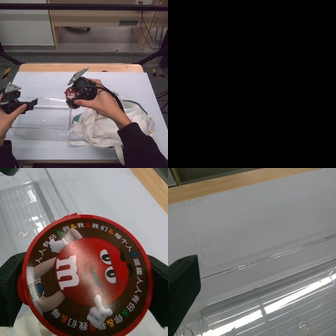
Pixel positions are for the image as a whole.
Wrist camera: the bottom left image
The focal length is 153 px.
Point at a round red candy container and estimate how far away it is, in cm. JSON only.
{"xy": [87, 276], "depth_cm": 7.9}
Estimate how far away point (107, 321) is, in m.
0.073
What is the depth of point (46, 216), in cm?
32.3
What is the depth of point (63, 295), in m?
0.077
